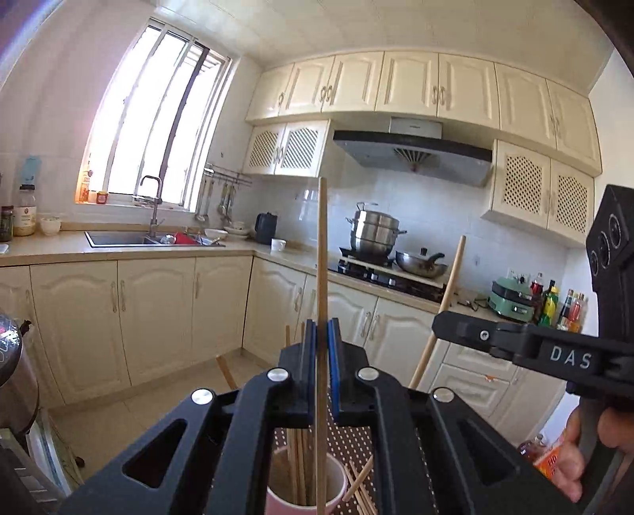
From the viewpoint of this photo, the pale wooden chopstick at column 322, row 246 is 0.5 feet away.
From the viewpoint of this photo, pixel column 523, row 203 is 3.3 feet away.
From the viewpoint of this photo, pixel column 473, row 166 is 3.6 feet away.
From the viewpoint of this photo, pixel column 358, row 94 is 4.3 feet away.
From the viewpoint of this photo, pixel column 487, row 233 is 4.6 feet away.
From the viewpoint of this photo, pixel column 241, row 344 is 5.4 feet away.
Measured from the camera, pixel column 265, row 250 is 5.3 feet away.
